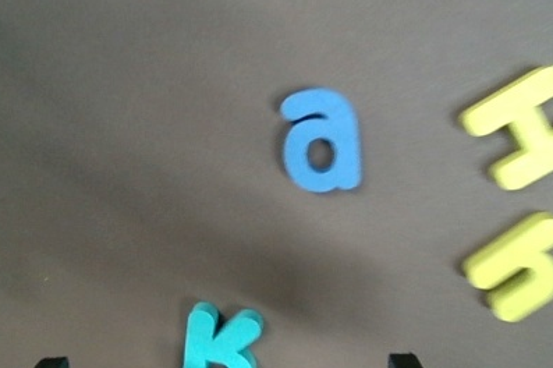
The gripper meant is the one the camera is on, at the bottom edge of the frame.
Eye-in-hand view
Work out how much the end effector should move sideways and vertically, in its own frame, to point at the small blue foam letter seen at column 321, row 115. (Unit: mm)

right by 29, up by 75

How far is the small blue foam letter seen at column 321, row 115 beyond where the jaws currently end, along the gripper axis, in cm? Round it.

2

